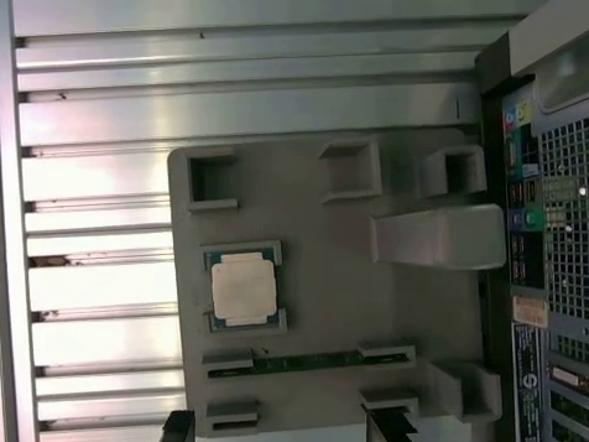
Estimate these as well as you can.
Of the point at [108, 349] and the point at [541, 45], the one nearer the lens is the point at [541, 45].
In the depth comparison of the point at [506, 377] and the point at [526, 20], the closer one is the point at [526, 20].
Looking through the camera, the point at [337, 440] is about 358 millimeters away.
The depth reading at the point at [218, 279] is 330 millimeters.
